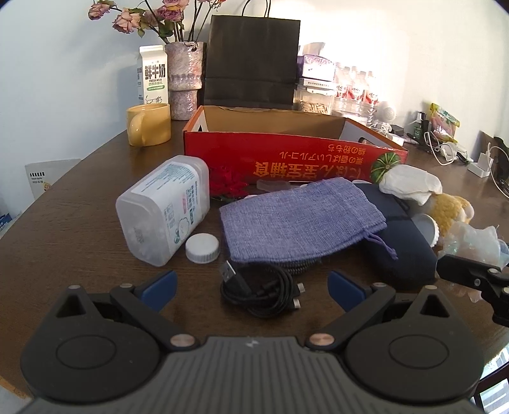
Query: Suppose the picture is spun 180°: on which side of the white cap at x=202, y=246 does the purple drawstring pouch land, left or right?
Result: left
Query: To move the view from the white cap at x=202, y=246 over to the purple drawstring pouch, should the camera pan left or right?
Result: right
